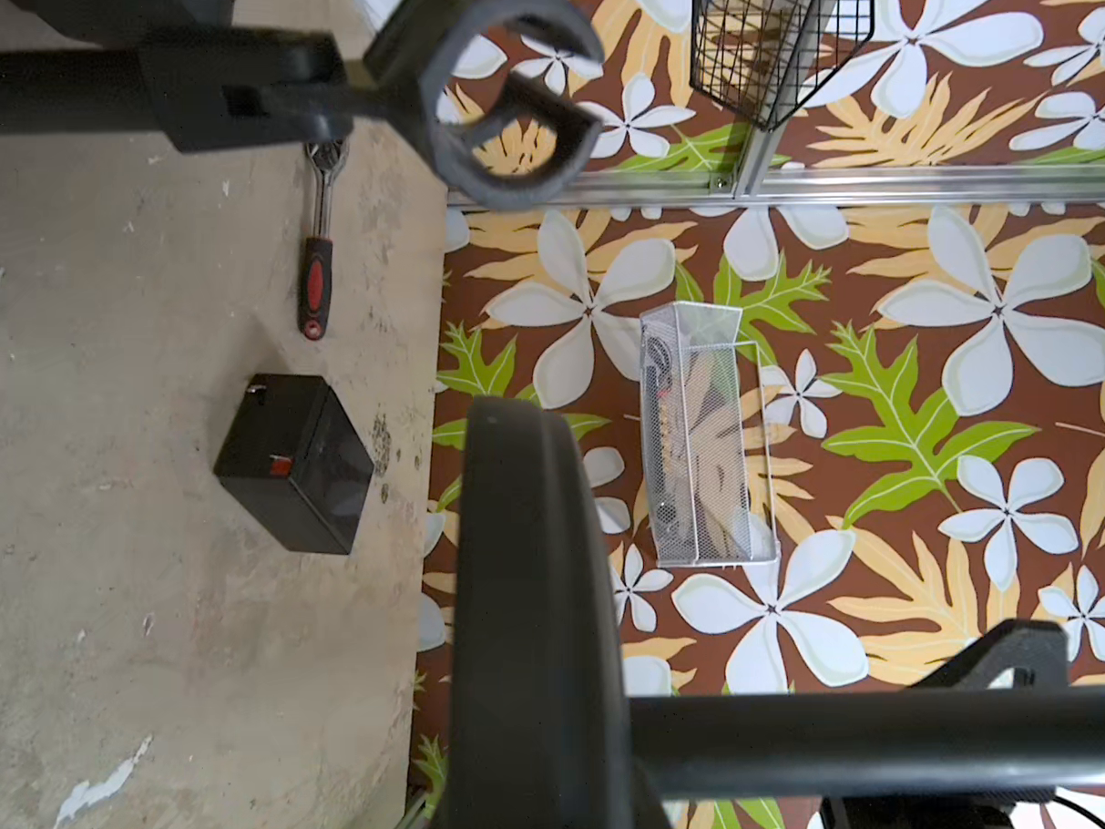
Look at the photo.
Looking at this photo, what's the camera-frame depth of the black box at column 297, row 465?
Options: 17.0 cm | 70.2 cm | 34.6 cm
34.6 cm
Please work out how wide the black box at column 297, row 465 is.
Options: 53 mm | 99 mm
99 mm
